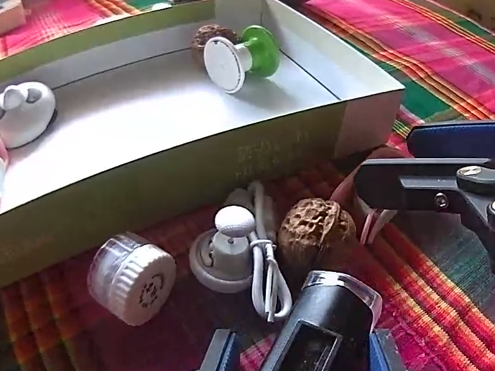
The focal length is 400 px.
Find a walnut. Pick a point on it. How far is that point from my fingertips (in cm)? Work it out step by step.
Where the fingertips would meet: at (300, 343), depth ≈ 13.1 cm
Walnut: at (316, 229), depth ≈ 13.3 cm
Ahead = object depth - fingertip depth = 13.3 - 13.1 = 0.2 cm
Right of the fingertips ≈ 0.5 cm
Down from the fingertips ≈ -3.8 cm
Total distance = √(ahead² + right² + down²) = √(0.2² + 0.5² + (-3.8)²) = 3.8 cm
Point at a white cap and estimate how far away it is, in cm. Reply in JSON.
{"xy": [132, 278], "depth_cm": 10.9}
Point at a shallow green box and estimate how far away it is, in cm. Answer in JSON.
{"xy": [96, 195], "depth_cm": 12.2}
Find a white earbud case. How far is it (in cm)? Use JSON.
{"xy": [20, 113], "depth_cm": 16.5}
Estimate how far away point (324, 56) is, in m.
0.213
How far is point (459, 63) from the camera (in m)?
0.286
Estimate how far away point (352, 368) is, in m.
0.112
